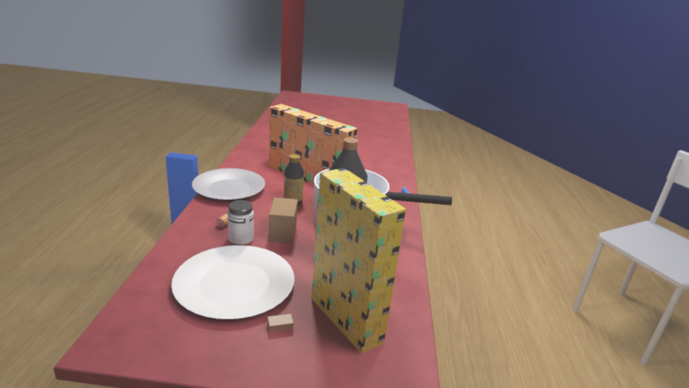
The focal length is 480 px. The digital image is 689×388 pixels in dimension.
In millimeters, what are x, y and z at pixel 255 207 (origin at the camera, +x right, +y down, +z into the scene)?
(-249, 38, 1339)

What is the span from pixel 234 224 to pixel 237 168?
0.412 meters

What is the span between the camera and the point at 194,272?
1.036m

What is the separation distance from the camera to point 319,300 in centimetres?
97.9

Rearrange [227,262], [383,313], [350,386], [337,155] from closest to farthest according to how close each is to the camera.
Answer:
1. [350,386]
2. [383,313]
3. [227,262]
4. [337,155]

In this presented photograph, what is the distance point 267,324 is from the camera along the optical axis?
3.045 feet

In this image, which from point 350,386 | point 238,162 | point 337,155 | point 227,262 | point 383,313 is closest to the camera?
point 350,386

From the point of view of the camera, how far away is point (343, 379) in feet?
2.706

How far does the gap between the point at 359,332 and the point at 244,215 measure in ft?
1.377

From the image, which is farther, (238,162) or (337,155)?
(238,162)

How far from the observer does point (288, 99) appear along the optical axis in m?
2.326

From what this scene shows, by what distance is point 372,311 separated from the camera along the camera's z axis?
84.4 centimetres

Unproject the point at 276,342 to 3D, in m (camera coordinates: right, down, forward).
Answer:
(-0.126, 0.276, 0.887)

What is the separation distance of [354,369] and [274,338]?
164mm

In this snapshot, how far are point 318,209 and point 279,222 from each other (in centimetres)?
28.0

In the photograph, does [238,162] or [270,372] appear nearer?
[270,372]

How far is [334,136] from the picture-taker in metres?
1.385

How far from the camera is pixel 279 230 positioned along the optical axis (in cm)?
117.3

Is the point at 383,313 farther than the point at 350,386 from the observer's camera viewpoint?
Yes

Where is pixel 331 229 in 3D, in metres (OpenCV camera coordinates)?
(-0.025, 0.065, 0.884)

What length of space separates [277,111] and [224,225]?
0.444 meters

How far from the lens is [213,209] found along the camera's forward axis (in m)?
1.311

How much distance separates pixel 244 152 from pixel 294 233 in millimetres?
582
